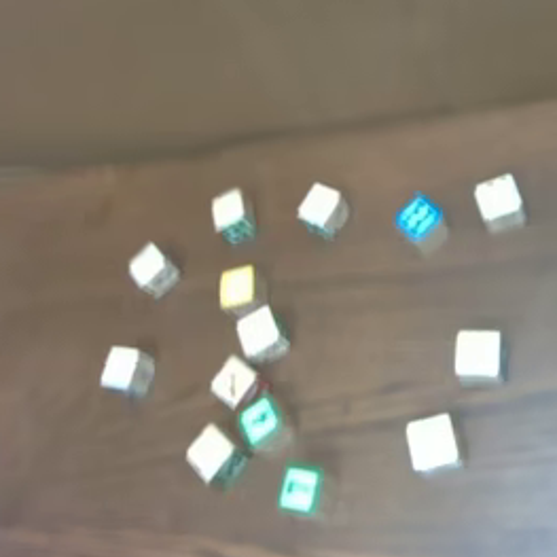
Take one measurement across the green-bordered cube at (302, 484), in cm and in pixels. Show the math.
Actual size ≈ 3.3 cm
Edges: (295, 513), (307, 464)
Size in pixels = √((307 − 295)² + (513 − 464)²) = 50 px
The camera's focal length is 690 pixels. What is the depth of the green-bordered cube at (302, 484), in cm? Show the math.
Depth = focal length × actual size ÷ size in pixels = 690 × 3.3 ÷ 50 = 45.5 cm
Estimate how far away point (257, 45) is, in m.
0.597
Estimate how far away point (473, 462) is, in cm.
47.5
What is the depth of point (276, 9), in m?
0.558
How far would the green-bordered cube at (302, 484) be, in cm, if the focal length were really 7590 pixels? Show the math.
Depth = focal length × actual size ÷ size in pixels = 7590 × 3.3 ÷ 50 = 500.9 cm
